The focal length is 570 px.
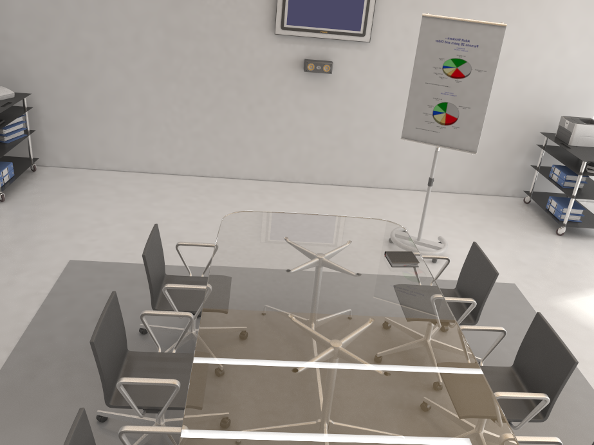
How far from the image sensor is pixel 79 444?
2110mm

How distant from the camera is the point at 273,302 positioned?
10.2 ft

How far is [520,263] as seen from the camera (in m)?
5.36

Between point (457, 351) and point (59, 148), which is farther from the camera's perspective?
point (59, 148)

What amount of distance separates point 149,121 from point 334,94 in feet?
6.83

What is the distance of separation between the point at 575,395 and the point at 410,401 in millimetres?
1845

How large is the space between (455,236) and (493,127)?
161 centimetres

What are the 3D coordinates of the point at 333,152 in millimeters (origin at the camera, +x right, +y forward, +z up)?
(425, 6617, 808)

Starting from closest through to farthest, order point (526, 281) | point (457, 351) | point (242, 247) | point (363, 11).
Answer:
point (457, 351)
point (242, 247)
point (526, 281)
point (363, 11)

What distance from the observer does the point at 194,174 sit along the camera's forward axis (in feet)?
21.8

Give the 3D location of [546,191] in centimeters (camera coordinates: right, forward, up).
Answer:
(304, 696, 37)

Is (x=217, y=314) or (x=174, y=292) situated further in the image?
(x=174, y=292)

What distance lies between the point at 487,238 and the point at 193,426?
4.31m

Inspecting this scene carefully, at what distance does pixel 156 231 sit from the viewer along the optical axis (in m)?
3.60

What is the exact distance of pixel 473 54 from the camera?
4.60m

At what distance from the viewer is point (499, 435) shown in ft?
7.72

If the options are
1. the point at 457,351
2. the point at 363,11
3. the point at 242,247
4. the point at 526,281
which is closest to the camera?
the point at 457,351

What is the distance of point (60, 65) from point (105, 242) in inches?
88.8

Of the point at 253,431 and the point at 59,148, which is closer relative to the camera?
the point at 253,431

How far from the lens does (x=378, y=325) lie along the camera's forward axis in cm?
299

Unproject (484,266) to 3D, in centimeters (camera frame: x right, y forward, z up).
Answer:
(119, 362, -28)

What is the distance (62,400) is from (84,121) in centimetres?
385

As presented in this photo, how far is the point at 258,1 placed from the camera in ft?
19.3
